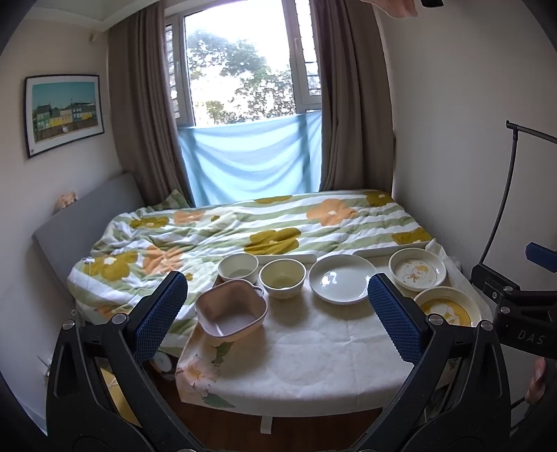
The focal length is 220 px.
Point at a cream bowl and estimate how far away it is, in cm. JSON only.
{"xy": [283, 278], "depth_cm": 54.7}
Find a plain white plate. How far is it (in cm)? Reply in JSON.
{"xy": [343, 283], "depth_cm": 52.4}
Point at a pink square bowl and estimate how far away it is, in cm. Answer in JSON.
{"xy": [232, 313], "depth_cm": 47.2}
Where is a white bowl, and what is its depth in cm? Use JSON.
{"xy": [238, 267], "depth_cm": 60.5}
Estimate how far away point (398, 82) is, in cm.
107.4
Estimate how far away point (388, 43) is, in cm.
99.4
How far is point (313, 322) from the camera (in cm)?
42.7
